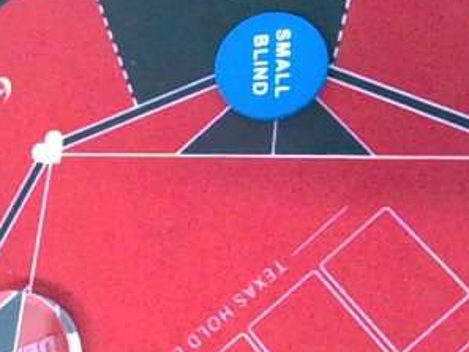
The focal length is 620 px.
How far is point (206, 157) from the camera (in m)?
0.263
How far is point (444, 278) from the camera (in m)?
0.230
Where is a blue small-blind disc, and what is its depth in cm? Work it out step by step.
Position in the image: (272, 63)
Edges: (215, 65), (327, 65)
Apparent size = 327 − 215 = 112 px
Actual size ≈ 4.8 cm
Depth = focal length × actual size / apparent size = 620 × 4.8 / 112 = 26.6 cm
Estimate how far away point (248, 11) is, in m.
0.273
